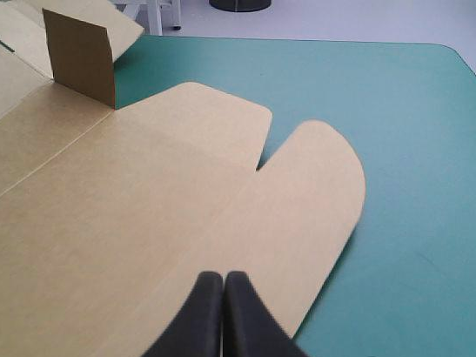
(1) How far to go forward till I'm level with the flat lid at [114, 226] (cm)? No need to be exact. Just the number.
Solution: 22
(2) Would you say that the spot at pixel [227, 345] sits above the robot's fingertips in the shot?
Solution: no
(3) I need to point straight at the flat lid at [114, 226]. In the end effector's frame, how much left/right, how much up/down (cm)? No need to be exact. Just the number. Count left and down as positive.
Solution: 9, 8
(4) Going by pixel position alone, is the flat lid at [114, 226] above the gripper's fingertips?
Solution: yes
